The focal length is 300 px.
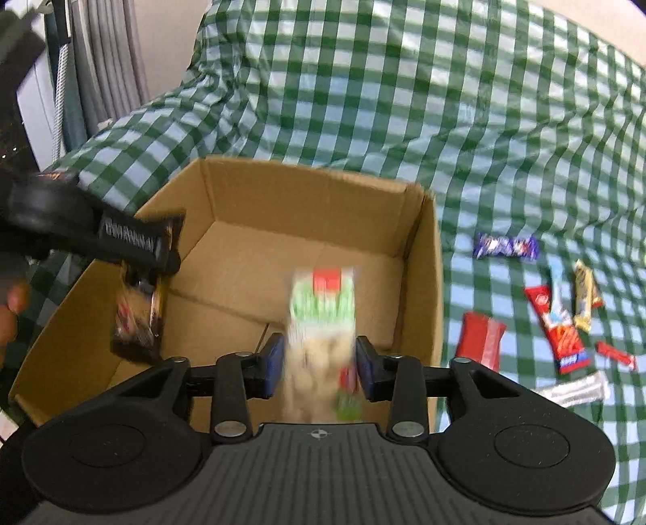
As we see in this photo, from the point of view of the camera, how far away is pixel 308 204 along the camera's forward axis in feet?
1.12

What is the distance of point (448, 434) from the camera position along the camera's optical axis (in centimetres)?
5.2

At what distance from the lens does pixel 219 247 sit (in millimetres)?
360

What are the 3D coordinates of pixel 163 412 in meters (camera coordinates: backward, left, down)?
(-0.058, 0.037, 0.033)

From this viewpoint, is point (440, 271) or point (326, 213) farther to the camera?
point (326, 213)

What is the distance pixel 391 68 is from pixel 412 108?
0.08 metres

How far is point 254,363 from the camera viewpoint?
0.314 feet

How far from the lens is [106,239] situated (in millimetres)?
114

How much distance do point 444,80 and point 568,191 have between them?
0.30 meters

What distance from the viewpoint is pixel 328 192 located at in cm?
32.2

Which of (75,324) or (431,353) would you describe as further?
(75,324)

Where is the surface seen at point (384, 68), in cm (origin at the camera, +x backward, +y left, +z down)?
(-43.9, -11.0, -35.5)

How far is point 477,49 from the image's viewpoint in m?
0.37

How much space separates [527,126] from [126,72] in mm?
1038

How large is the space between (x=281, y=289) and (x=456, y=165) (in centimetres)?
34.8

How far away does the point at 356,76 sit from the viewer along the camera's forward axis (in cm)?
46.0

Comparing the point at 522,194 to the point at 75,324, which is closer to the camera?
the point at 75,324

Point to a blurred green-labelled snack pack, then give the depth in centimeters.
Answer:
(319, 323), 13.2 centimeters
